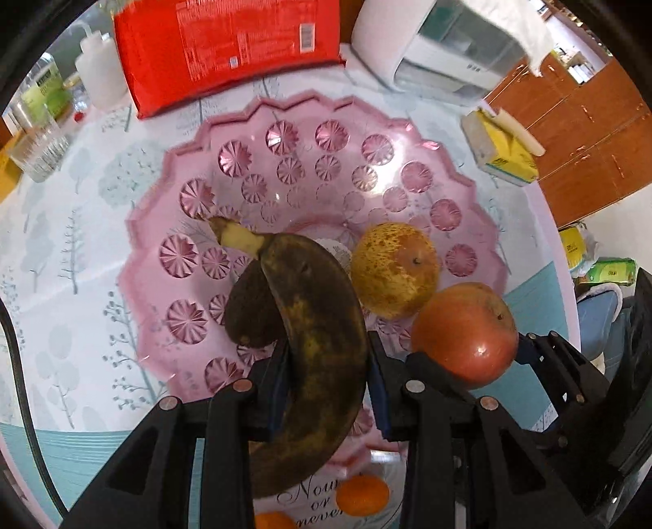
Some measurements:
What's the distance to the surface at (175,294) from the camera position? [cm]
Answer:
It's 13.4 cm away.
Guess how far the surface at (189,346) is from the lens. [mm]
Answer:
The surface at (189,346) sits about 127 mm away.
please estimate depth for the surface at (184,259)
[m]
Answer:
Roughly 0.146 m from the viewpoint.
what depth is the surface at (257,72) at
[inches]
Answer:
The depth is 8.7 in.
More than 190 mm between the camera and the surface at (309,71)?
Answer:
Yes
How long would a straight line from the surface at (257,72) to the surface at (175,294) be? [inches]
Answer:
The distance is about 10.8 in.
